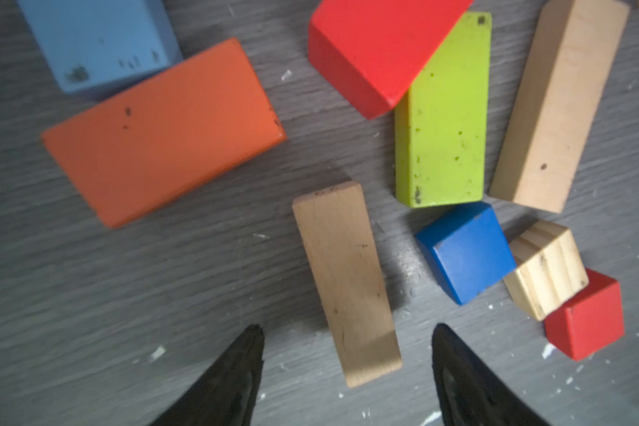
(1) If the photo were mistakenly rotated 180 degrees and then flipped top-to-bottom, which side of centre would the red block @ (583,326) be on, right or left?
[A] right [B] left
Solution: B
(2) To slide the red block @ (583,326) to the nearest side edge of the photo, which way should it move, left or right?
[A] right [B] left
Solution: A
(3) Which vertical edge of the picture, left or right, is nearest to the blue cube @ (463,243)?
[A] left [B] right
Solution: B
(4) For someone standing behind the camera and looking the same way, is the tan cube @ (548,278) to their left or right?
[A] left [B] right
Solution: B
